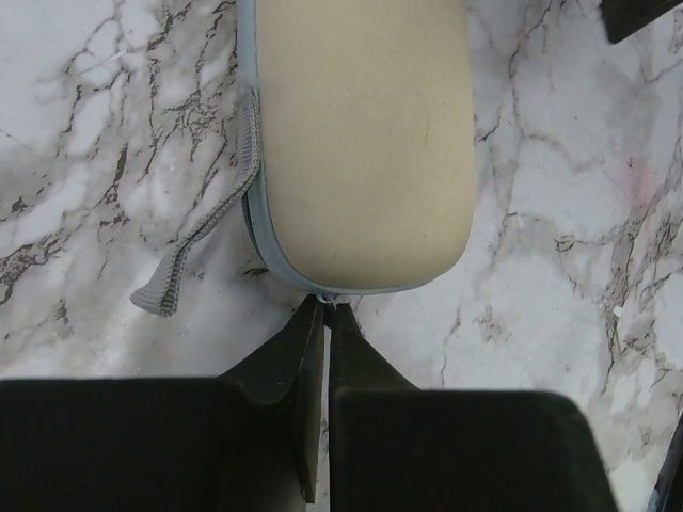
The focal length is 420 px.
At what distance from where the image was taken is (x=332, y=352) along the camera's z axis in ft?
0.31

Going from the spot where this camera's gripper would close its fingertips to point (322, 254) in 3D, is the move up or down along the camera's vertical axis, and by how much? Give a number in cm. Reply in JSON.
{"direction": "up", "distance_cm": 2.1}

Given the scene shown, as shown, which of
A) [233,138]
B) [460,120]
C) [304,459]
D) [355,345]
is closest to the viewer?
[304,459]

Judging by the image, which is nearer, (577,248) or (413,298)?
(413,298)

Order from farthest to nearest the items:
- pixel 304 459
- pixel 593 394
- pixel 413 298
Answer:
pixel 593 394 > pixel 413 298 > pixel 304 459

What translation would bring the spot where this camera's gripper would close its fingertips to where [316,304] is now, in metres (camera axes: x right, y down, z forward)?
(-0.003, -0.005, -0.012)

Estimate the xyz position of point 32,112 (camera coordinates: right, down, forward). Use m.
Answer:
(-0.101, -0.048, 0.133)

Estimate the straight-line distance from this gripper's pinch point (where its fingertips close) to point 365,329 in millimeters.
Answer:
27

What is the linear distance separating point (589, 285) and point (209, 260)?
0.615 ft

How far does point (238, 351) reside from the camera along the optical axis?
6.00 inches

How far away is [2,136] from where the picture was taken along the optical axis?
5.13 inches

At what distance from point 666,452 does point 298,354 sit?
249mm

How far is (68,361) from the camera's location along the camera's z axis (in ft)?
0.44

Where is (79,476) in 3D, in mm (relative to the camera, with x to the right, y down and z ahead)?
(-19, 15, 30)

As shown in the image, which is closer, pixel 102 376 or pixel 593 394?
pixel 102 376

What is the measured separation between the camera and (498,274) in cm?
19.5

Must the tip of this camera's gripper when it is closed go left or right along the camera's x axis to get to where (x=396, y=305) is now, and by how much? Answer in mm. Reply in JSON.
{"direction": "right", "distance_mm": 28}

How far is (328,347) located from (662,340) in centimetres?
22.8

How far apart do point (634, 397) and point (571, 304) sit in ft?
0.22

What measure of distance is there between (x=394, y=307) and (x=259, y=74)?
0.338 ft

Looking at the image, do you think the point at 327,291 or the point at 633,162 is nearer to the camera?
the point at 327,291

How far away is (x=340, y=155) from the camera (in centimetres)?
11.5

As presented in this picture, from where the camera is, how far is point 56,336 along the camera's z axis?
0.13m

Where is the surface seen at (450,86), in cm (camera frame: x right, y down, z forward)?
(3.2, -5.3, 12.6)

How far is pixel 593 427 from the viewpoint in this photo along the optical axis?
0.694ft

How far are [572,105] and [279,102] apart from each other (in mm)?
175

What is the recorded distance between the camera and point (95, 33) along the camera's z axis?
0.461ft
